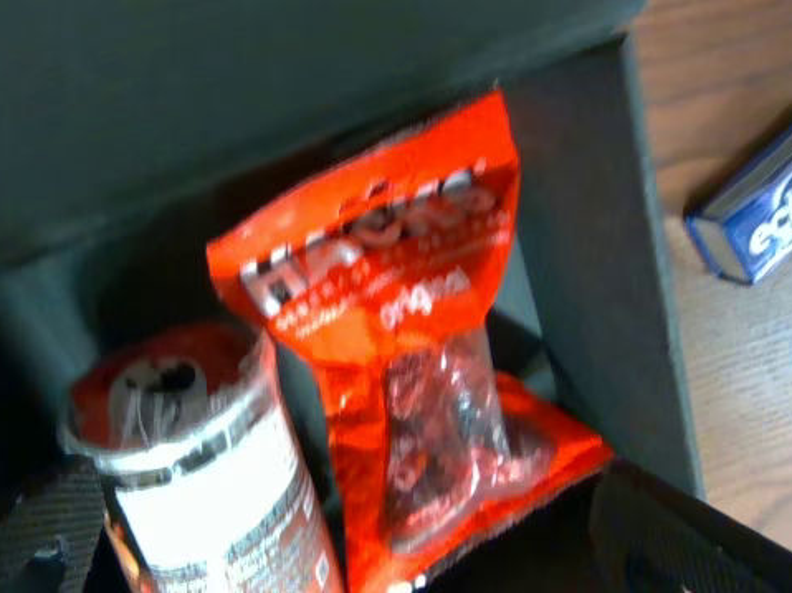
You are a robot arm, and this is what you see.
Along the gripper's pointing direction, would the red snack bag located at column 359, row 268 lie beyond a 200mm advance?
Answer: No
Q: lateral offset of the red snack bag located at column 359, row 268 from the end effector's fingertips. In millimetres, please.
Answer: Best guess: 6mm to the right.
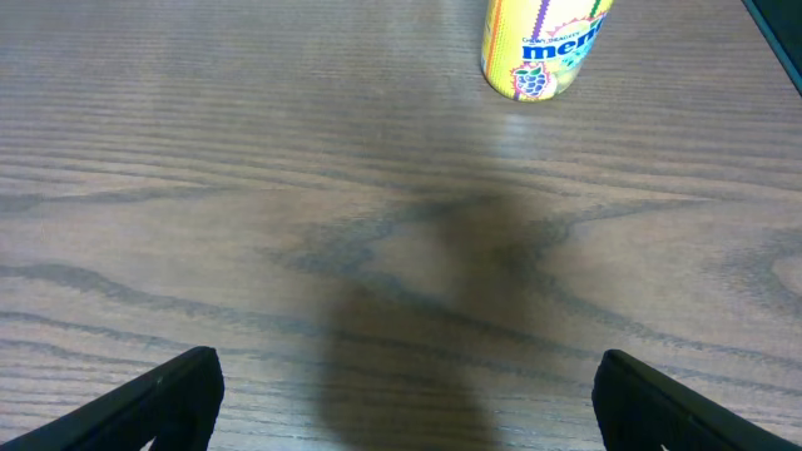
Along the gripper's pointing direction, would the yellow can lie beyond a 270mm advance?
Answer: No
Q: lateral offset of the yellow can from the end effector's fingertips. In millimetres, please.
Answer: Best guess: 64mm to the right.
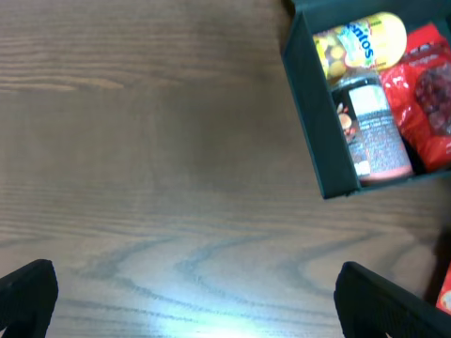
Along the gripper's pointing direction, would the dark can located at column 373, row 139 lie beyond a 100mm advance?
Answer: Yes
Q: lateral offset of the red snack bag located at column 442, row 112 from the end effector's fingertips. In millimetres, please.
Answer: Best guess: 238mm to the right.
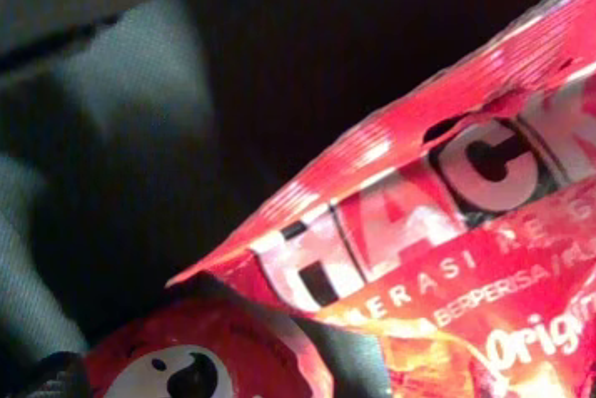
Along the gripper's pointing direction, would the red snack bag located at column 481, row 234 lie beyond a 20mm advance?
Answer: No
Q: lateral offset of the red snack bag located at column 481, row 234 from the end effector's fingertips. In millimetres, please.
Answer: Best guess: 26mm to the right.
